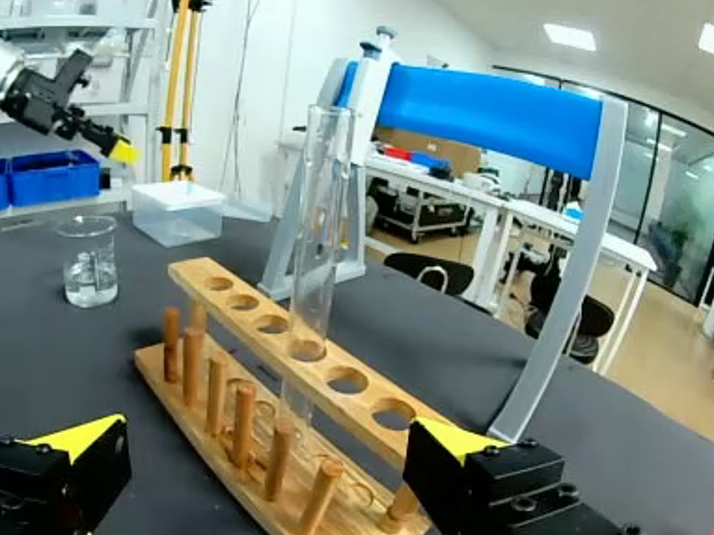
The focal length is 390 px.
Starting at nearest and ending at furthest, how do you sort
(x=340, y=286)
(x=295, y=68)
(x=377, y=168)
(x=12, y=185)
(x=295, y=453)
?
(x=295, y=453) < (x=340, y=286) < (x=12, y=185) < (x=377, y=168) < (x=295, y=68)

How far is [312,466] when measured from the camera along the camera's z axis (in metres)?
0.21

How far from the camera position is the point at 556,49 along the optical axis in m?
4.33

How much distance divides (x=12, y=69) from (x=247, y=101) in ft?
8.03

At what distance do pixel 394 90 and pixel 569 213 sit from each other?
173.4cm

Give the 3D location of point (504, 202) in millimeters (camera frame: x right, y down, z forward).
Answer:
(698, -302, 1736)

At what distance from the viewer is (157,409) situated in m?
0.24

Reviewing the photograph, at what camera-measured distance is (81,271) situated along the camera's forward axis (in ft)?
1.02

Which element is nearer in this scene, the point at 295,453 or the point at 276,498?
the point at 276,498

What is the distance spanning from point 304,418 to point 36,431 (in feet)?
0.61

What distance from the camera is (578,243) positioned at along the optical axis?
0.826 ft

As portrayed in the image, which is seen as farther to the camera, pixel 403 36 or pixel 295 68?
pixel 403 36

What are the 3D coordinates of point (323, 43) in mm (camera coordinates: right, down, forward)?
(-187, -1818, 2834)

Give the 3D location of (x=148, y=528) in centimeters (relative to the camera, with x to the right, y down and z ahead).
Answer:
(-10.4, 14.2, 15.5)

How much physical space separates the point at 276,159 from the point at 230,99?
62.8cm

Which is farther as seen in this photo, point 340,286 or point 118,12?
point 118,12

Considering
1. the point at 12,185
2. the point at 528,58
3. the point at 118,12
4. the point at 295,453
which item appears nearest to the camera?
the point at 295,453

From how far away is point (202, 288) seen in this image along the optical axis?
0.800ft

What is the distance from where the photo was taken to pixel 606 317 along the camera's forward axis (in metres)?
1.03

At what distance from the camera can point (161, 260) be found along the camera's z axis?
465mm

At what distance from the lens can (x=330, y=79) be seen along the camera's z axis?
0.39m

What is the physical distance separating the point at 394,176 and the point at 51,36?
187.6 cm

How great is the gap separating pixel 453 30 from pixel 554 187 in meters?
2.67
